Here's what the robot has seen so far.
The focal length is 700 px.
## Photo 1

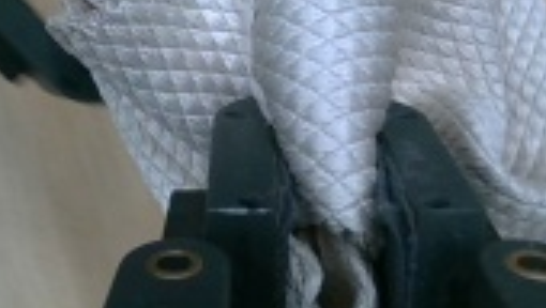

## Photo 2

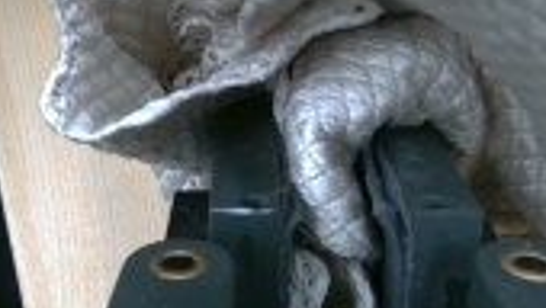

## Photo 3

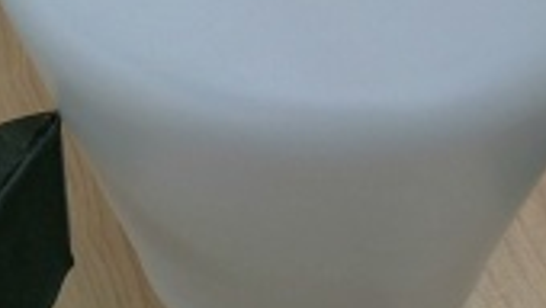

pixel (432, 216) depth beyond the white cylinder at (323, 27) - 28 millimetres
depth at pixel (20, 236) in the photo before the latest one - 212 millimetres
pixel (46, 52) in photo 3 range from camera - 71 millimetres
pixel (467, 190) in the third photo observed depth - 81 millimetres
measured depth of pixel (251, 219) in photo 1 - 77 millimetres
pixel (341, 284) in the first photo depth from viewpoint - 90 millimetres
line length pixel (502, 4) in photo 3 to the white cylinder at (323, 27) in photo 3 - 17 millimetres
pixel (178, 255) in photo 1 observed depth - 73 millimetres
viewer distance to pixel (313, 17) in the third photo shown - 66 millimetres
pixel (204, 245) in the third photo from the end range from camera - 74 millimetres
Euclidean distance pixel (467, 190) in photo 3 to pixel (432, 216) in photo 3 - 13 millimetres
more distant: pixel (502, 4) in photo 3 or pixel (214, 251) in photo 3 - Pixel (214, 251) in photo 3
